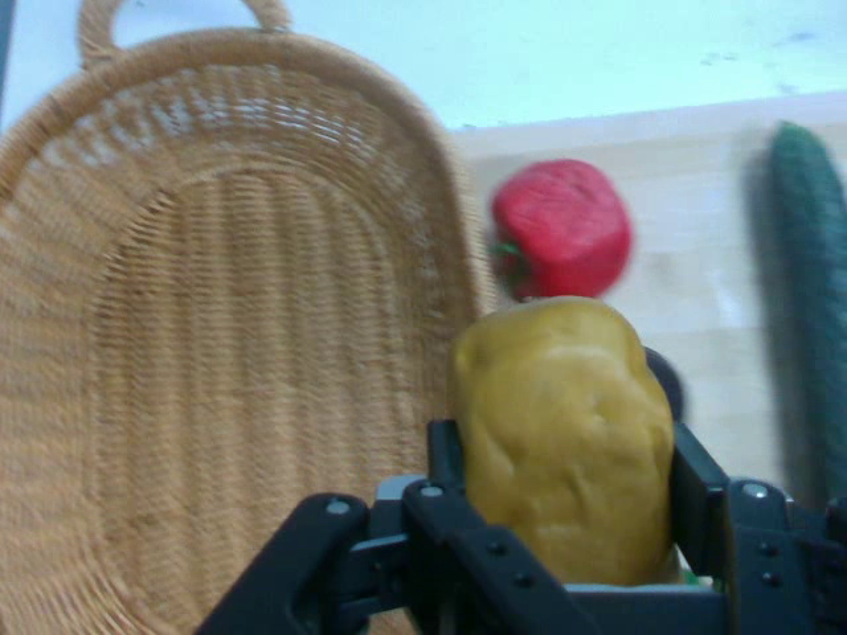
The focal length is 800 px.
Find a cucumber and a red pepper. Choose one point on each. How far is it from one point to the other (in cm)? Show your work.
Cucumber: pixel (810, 293), depth ≈ 41.4 cm
Red pepper: pixel (563, 229), depth ≈ 39.5 cm
Gap across the image ≈ 13.3 cm
Depth gap = 41.4 − 39.5 = 1.9 cm
Straight-line distance = √(gap across the image² + depth gap²) = √(13.3² + 1.9²) = 13.4 cm
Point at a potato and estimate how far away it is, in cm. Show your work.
Position in the image: (563, 429)
Edge pixels: (463, 444), (673, 440)
Span in the image = √((673 − 463)² + (444 − 440)²) = 210 px
Actual span ≈ 4.2 cm
Depth = focal length × actual span ÷ span in the image = 800 × 4.2 ÷ 210 = 16.0 cm
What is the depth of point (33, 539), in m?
0.40
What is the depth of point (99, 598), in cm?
40.2
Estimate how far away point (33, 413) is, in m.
0.42
